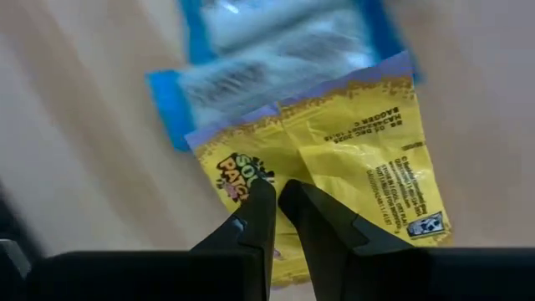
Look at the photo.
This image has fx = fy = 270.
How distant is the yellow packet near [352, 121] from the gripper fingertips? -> 3.9 cm
